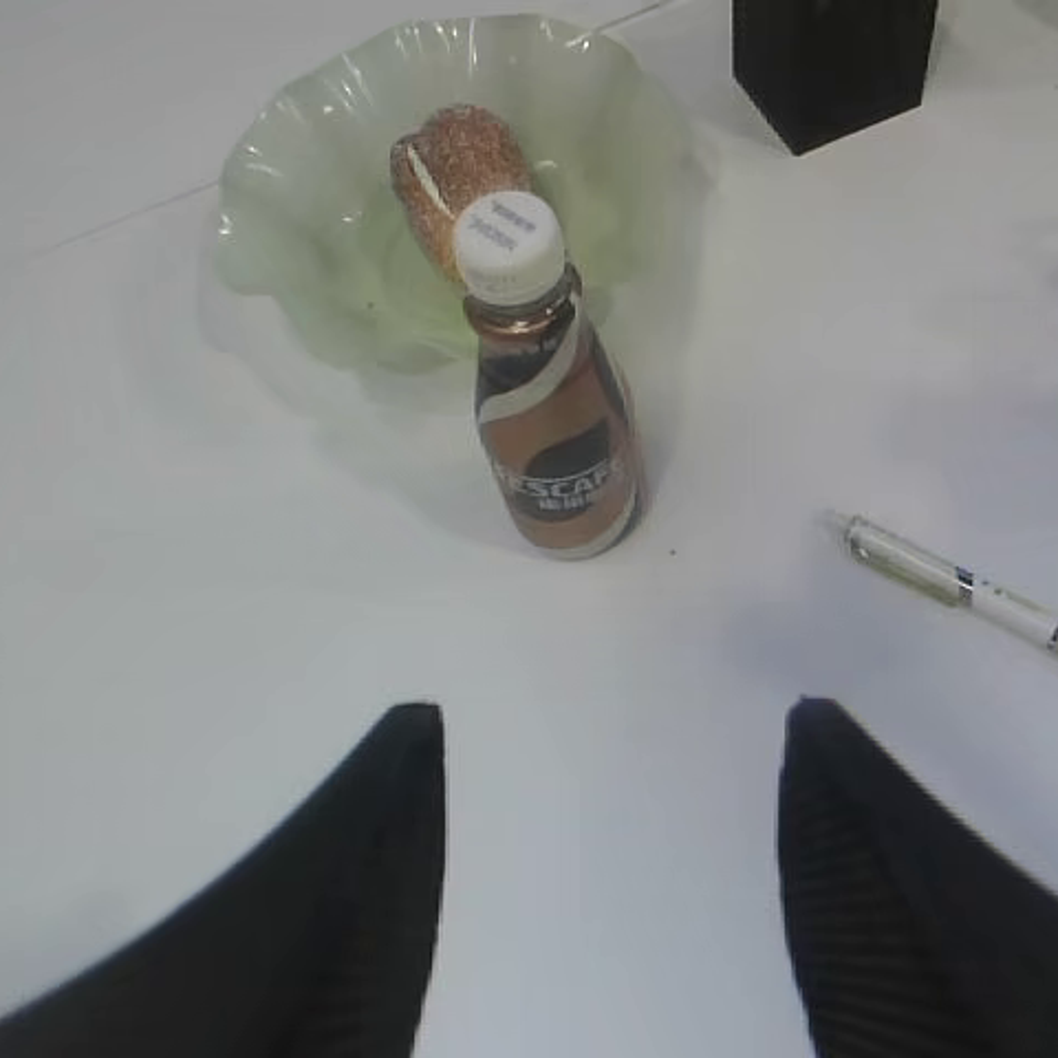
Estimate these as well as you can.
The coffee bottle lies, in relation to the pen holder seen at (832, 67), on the left side of it in the image.
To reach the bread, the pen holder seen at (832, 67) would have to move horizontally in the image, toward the left.
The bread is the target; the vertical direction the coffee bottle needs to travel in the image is up.
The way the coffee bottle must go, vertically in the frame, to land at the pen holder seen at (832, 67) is up.
